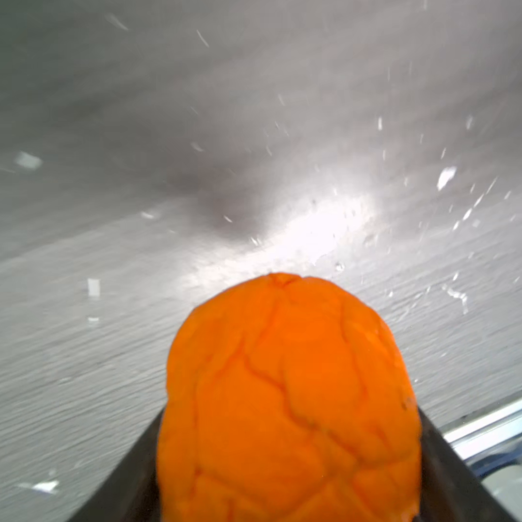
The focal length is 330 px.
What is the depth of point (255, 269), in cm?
16.7
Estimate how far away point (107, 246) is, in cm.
14.6
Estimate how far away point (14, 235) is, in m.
0.135
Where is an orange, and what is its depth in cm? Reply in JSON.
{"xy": [290, 432], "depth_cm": 5.8}
